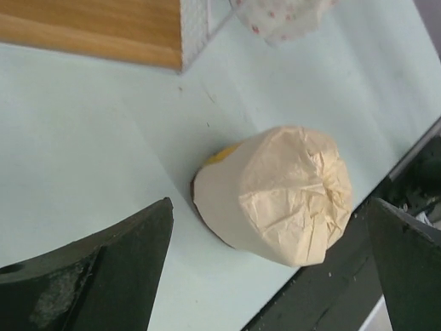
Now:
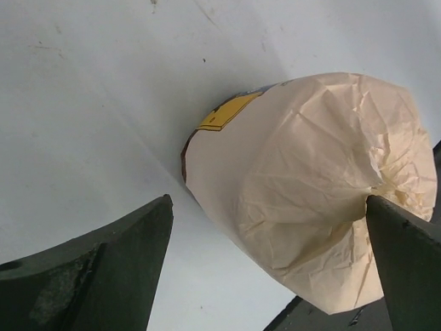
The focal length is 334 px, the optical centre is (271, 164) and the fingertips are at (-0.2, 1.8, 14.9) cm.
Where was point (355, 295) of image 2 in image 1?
[306, 253]
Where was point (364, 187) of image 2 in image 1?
[309, 184]
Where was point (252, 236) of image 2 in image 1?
[245, 205]
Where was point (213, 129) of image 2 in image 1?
[216, 162]
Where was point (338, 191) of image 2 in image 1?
[294, 182]
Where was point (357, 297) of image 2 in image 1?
[308, 255]
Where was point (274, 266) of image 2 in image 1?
[258, 225]
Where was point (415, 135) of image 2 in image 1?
[337, 159]
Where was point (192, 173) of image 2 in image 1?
[202, 189]
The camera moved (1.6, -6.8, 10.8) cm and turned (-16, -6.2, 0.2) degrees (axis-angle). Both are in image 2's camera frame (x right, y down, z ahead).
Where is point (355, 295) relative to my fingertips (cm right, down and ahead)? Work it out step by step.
Match in image 1: (306, 253)
Lens distortion: small
Corrected for the turn = (306, 253) rotated by (16, 6.2, -0.2) degrees = (342, 158)
Disparity in y = 158 - 295 = -137 px
Pixels from centre = 158 - 164 = -6 px
Depth = (focal length * move down - pixels from centre * move ahead) / disparity = (334 * (-6.8) - (-6) * 10.8) / (-137) = (-2271.2 - (-64.8)) / (-137) = -2206.4 / (-137) = 16.1 cm
Right of the camera = (x - centre x) * depth / focal length = (355 - 271) * 16.1 / 334 = 4.0 cm
Down from the camera = (y - centre y) * depth / focal length = (295 - 164) * 16.1 / 334 = 6.3 cm
Offset = (right, down, depth) - fingertips = (4.0, 6.3, 16.1) - (-0.2, 1.8, 14.9) = (4.2, 4.5, 1.2) cm
Between the fingers? no
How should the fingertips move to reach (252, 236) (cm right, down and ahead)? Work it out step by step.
Match in image 1: (245, 205)
Lens distortion: small
Corrected for the turn = (245, 205) rotated by (16, 6.2, -0.2) degrees = (281, 111)
Disparity in y = 111 - 236 = -125 px
Pixels from centre = 111 - 164 = -53 px
Depth = (focal length * move down - pixels from centre * move ahead) / disparity = (334 * (-6.8) - (-53) * 10.8) / (-125) = (-2271.2 - (-572.4)) / (-125) = -1698.8 / (-125) = 13.6 cm
Right of the camera = (x - centre x) * depth / focal length = (252 - 271) * 13.6 / 334 = -0.8 cm
Down from the camera = (y - centre y) * depth / focal length = (236 - 164) * 13.6 / 334 = 2.9 cm
Offset = (right, down, depth) - fingertips = (-0.8, 2.9, 13.6) - (-0.2, 1.8, 14.9) = (-0.6, 1.1, -1.3) cm
Between the fingers? yes
